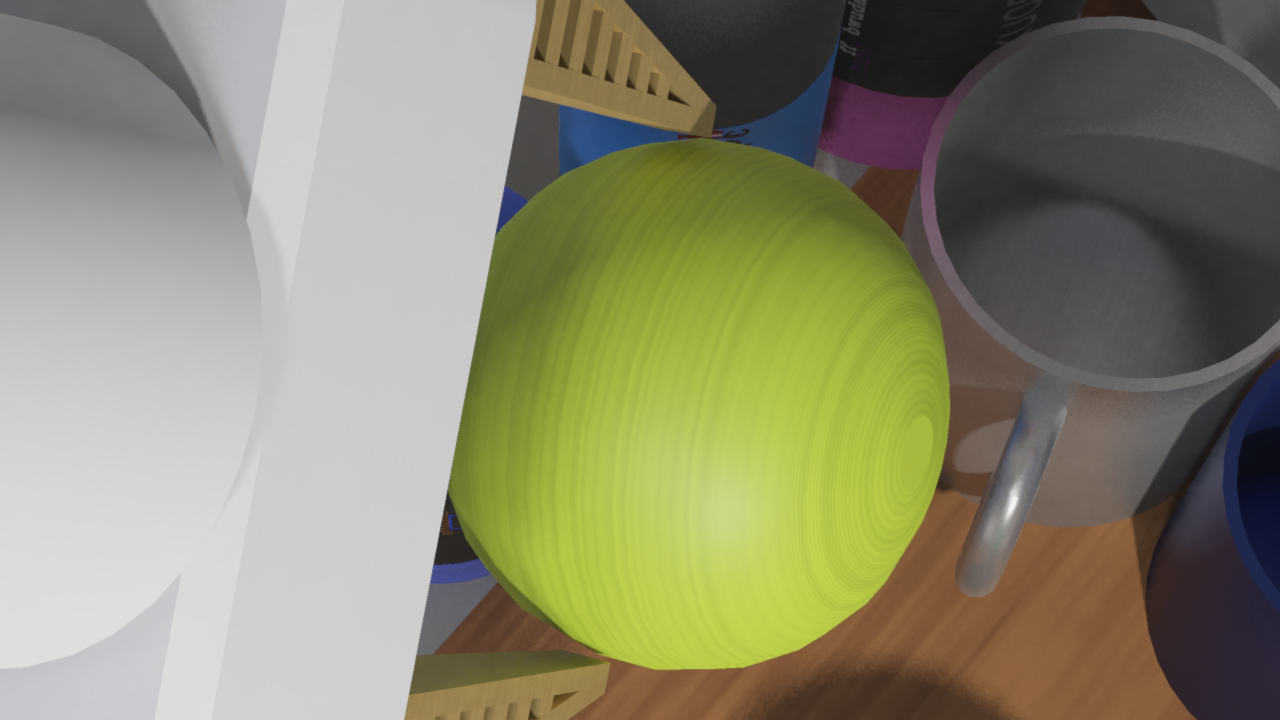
Query: Can you measure point (911, 139) to the mug near (1096, 269)?
Result: 5.6 cm
Query: Along the viewing direction, how far away is the mug near (1096, 269)?
Result: 72.2 cm
Query: So how far away from us is point (911, 139) in this picture?
Result: 71.9 cm
Query: please estimate depth for point (1275, 42)
Result: 73.5 cm
